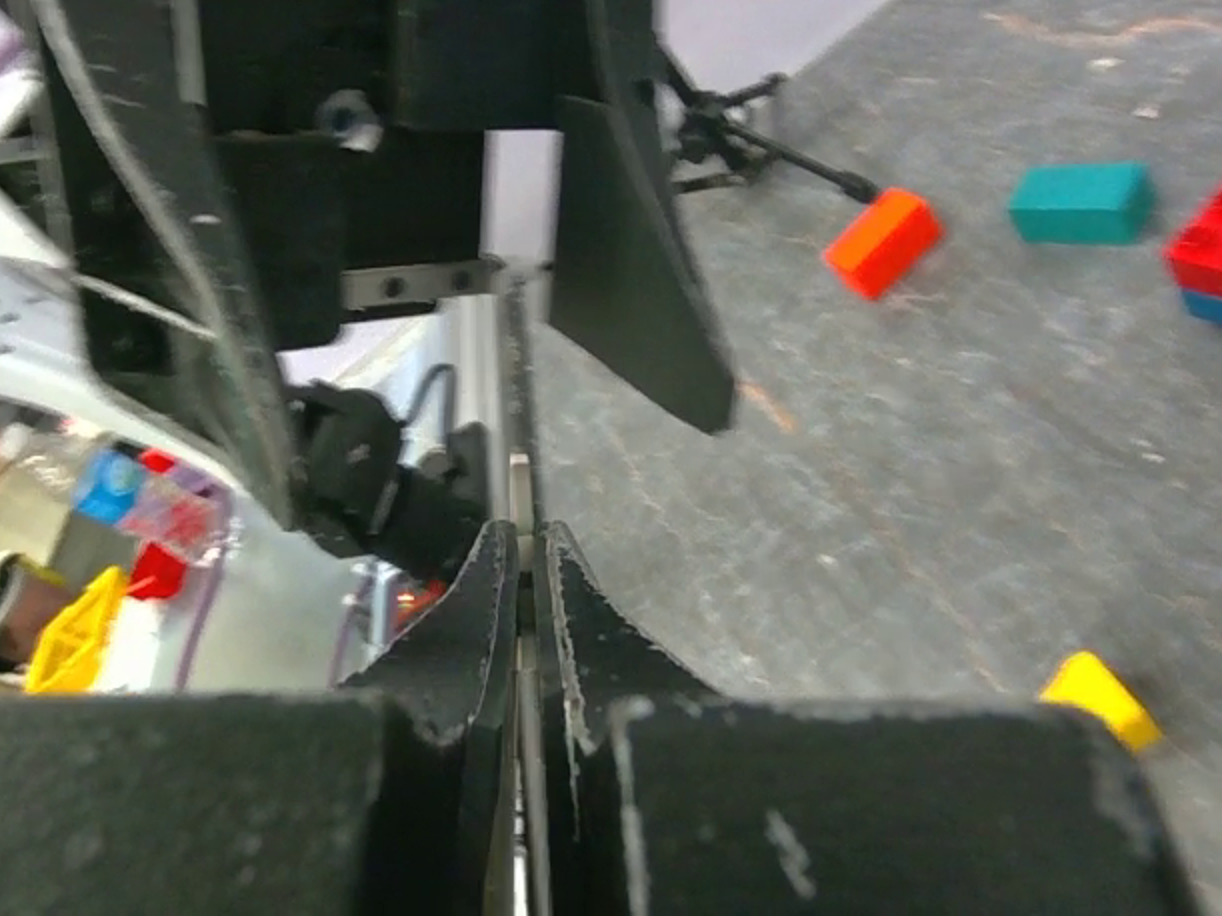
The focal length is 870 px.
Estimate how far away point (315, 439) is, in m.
0.492
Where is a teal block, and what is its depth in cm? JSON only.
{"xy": [1081, 205], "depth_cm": 36.9}
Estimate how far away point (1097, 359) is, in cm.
35.6
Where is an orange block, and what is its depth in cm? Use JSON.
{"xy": [893, 235], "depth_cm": 43.8}
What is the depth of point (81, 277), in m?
0.172
